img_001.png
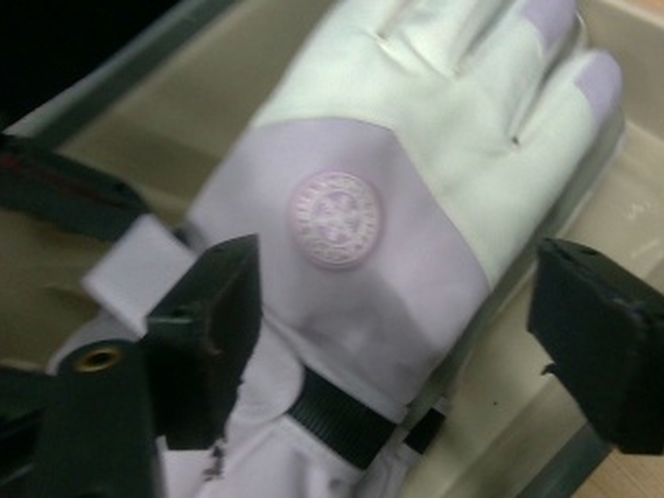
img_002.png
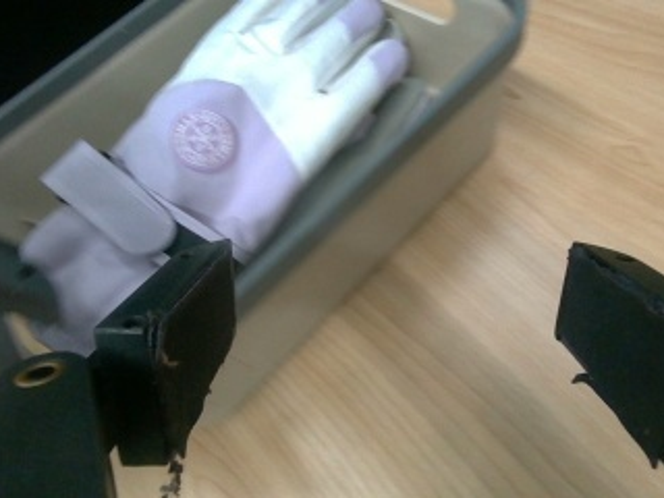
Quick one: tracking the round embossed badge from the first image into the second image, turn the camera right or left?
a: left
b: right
a
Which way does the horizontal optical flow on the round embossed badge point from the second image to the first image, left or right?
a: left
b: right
b
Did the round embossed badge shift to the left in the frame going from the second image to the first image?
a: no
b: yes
a
